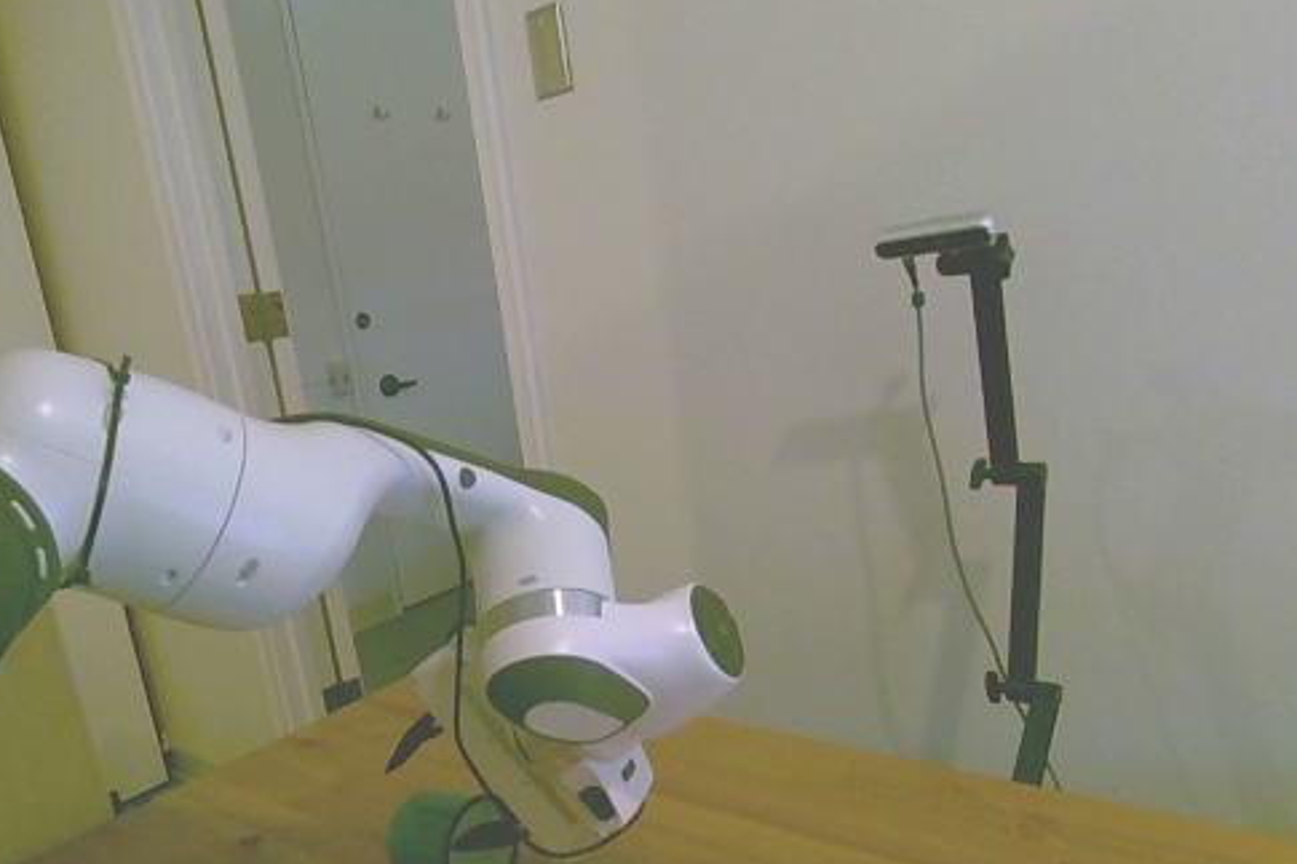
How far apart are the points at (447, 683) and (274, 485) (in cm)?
34.5
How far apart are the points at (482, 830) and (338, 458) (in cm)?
43.0
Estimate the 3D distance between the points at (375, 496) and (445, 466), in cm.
8.3
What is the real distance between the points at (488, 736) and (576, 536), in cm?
20.7
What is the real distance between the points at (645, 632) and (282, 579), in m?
0.250
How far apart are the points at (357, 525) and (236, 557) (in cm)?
7.1
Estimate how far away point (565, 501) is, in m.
0.715
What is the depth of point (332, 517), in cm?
52.9
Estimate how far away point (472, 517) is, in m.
0.697
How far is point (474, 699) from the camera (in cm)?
81.5
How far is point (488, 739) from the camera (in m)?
0.822
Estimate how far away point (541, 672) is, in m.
0.647
